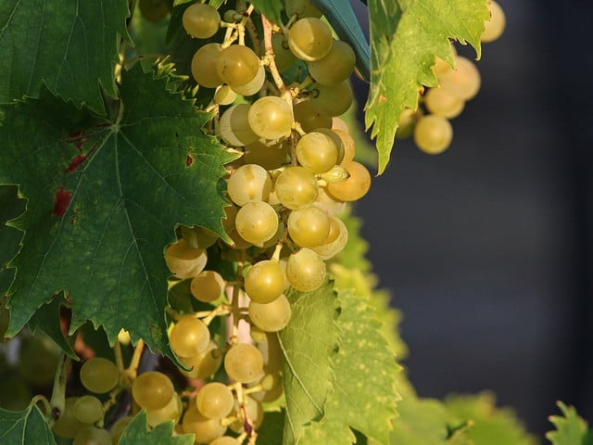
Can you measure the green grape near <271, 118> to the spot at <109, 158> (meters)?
Best guess: 0.064 m.
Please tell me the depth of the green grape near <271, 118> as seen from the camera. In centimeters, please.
The camera is 48.9 cm from the green grape near <271, 118>.
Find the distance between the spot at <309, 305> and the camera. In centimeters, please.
54.3 cm.
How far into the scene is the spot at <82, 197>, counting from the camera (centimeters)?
50.1 cm, roughly.
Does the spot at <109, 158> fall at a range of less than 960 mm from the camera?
Yes
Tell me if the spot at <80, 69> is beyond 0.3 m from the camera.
Yes
